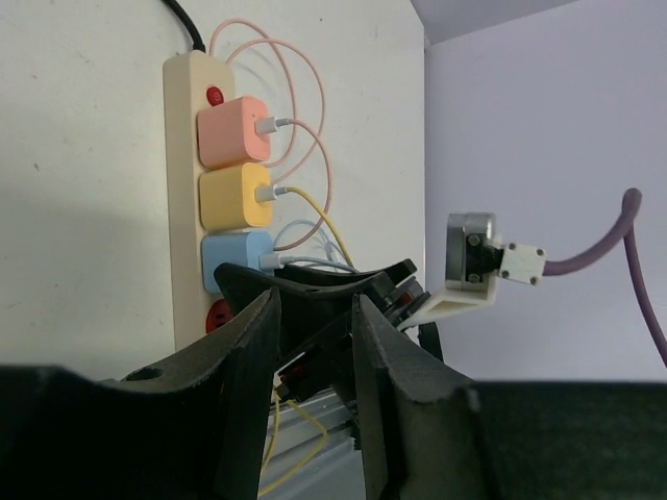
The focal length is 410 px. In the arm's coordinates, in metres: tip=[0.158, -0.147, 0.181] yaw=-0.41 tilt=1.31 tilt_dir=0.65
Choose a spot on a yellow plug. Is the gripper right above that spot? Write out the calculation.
Yellow plug: at (230, 207)
Where the gripper would land: (57, 297)
Gap right in the image: about 0.070 m
Gap up in the image: about 0.061 m
Image right, in the arm's axes = (cos(yaw), sin(yaw)) = (cos(-0.41), sin(-0.41)) = (0.917, -0.399)
Image up, in the arm's axes = (-sin(yaw), cos(yaw)) = (0.399, 0.917)
Move = gap right * image right + gap up * image up = 0.070 * (0.917, -0.399) + 0.061 * (0.399, 0.917) = (0.089, 0.028) m
Goal = tip + move = (0.158, -0.147) + (0.089, 0.028) = (0.247, -0.119) m
Length of the move = sqrt(0.089^2 + 0.028^2) = 0.093 m
Lined up (within 0.02 m)? 0.093 >= 0.02, so no
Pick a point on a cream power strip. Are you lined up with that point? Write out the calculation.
Cream power strip: at (198, 78)
Where the gripper would land: (57, 297)
Gap right in the image: about 0.065 m
Gap up in the image: about 0.159 m
Image right, in the arm's axes = (cos(yaw), sin(yaw)) = (cos(-0.41), sin(-0.41)) = (0.917, -0.399)
Image up, in the arm's axes = (-sin(yaw), cos(yaw)) = (0.399, 0.917)
Move = gap right * image right + gap up * image up = 0.065 * (0.917, -0.399) + 0.159 * (0.399, 0.917) = (0.123, 0.120) m
Goal = tip + move = (0.158, -0.147) + (0.123, 0.120) = (0.281, -0.027) m
Length of the move = sqrt(0.123^2 + 0.120^2) = 0.172 m
Lined up (within 0.02 m)? 0.172 >= 0.02, so no
